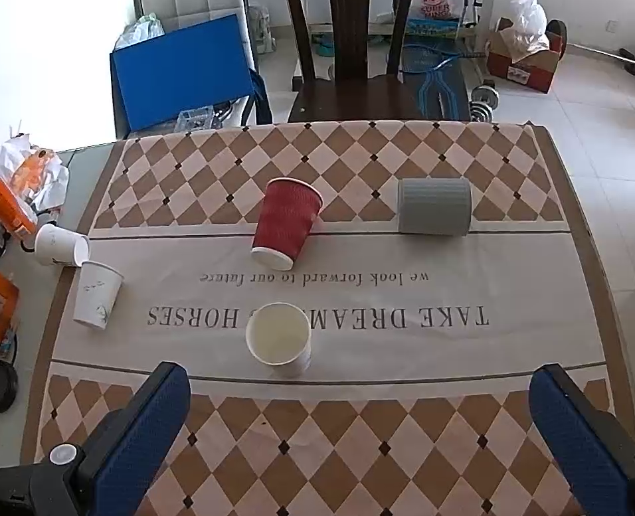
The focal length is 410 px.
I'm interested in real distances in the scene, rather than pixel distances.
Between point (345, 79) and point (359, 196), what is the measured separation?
2.893ft

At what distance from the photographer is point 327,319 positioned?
540 mm

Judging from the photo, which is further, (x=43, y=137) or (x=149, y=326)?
(x=43, y=137)

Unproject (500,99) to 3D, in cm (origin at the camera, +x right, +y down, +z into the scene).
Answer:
(91.7, -80.8, 182.1)

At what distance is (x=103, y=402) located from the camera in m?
0.498

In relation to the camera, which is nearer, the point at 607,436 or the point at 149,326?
the point at 607,436

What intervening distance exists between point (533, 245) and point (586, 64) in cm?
240.7

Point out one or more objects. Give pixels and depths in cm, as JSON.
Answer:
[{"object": "grey cup", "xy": [434, 207], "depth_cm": 53.3}, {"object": "red cup", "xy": [287, 223], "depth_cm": 54.8}]

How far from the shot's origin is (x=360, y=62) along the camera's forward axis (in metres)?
1.288

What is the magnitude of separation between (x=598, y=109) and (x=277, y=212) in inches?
84.97

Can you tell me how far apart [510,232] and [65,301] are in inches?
28.78

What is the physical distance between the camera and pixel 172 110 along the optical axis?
3.985ft

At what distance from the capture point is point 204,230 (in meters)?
0.637

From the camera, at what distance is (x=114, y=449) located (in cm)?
7.7

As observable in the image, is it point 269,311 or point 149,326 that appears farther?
point 149,326

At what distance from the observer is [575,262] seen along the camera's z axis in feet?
1.777

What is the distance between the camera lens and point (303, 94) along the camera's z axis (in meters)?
1.322

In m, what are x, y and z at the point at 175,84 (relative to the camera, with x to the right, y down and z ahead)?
(-0.473, -0.555, 1.186)
